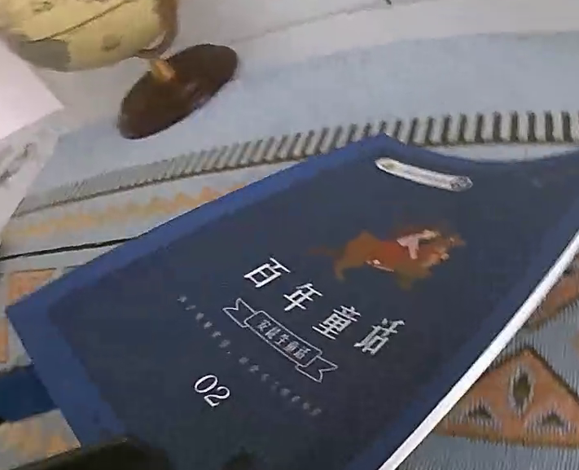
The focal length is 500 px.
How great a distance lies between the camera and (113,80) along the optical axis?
625mm

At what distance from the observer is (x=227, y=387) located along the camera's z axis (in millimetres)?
146

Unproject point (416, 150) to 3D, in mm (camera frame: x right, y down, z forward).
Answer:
(69, -48, 270)

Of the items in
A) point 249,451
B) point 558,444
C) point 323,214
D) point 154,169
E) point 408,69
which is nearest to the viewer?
point 249,451

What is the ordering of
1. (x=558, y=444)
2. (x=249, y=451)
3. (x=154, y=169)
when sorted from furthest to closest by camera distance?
(x=154, y=169), (x=558, y=444), (x=249, y=451)

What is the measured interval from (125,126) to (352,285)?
1.259 feet

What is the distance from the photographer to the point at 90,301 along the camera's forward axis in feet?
0.583

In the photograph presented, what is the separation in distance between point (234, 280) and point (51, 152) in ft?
1.635

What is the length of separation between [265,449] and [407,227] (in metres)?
0.112

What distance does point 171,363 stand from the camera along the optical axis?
0.155m

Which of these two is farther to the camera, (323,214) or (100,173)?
(100,173)

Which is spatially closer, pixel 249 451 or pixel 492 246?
pixel 249 451

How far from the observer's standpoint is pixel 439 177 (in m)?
0.235

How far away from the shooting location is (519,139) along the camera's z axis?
262mm

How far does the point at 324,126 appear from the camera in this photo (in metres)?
0.343

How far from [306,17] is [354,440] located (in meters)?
0.473

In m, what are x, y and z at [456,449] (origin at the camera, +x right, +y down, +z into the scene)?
(0.064, 0.079, 0.170)

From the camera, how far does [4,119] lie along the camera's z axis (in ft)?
5.719

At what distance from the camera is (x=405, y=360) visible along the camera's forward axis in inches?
5.62

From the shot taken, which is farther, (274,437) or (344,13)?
(344,13)

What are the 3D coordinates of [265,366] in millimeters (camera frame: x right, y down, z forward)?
(-8, 41, 153)

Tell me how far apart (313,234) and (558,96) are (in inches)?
7.52

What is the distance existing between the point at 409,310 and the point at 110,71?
584 millimetres
